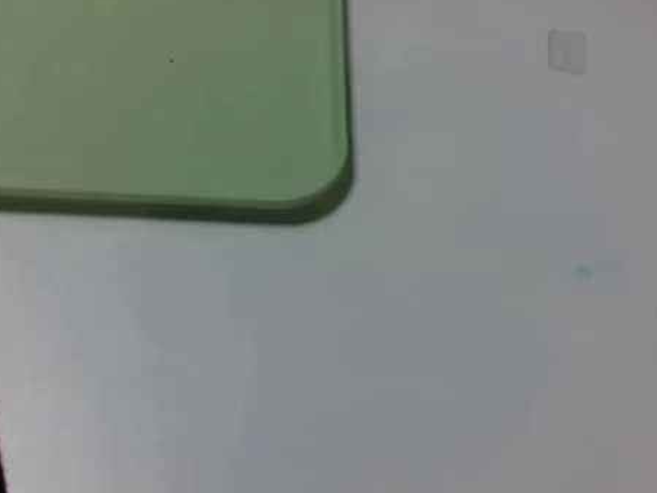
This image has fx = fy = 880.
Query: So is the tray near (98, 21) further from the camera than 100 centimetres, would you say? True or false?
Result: False
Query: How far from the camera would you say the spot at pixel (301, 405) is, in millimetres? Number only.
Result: 358
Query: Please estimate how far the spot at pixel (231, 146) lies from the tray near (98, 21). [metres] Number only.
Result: 0.098
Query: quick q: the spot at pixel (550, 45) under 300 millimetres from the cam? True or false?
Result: False
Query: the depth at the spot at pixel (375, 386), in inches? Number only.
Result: 14.4
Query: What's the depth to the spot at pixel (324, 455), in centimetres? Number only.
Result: 34.7
